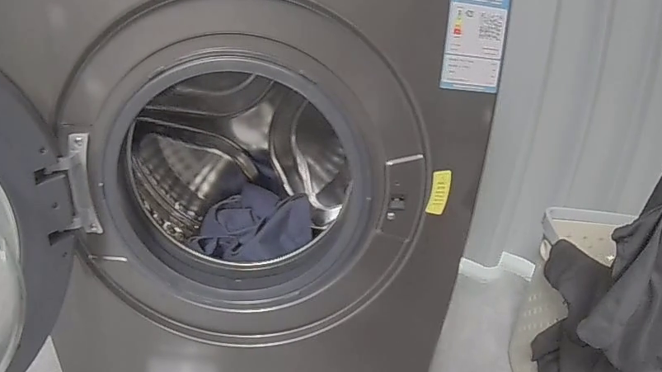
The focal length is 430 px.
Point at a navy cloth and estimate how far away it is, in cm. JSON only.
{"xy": [257, 224], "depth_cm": 69.3}
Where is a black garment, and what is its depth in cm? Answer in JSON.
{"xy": [620, 317], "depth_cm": 35.7}
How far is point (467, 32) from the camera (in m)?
0.41
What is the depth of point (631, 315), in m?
0.35
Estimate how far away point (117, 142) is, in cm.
48.4
